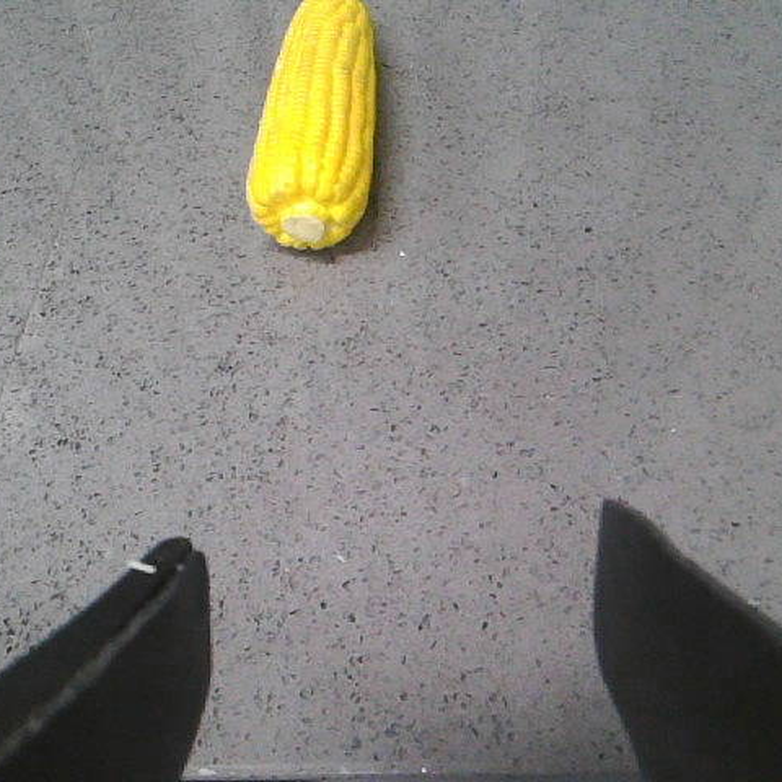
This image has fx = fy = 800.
* **fingertip line-up move for the corn (centimetres; use signs: + is right and down):** (-3.8, -5.1)
* **forward distance from fingertips along the gripper's pointing direction to the corn (centimetres):** 25.1
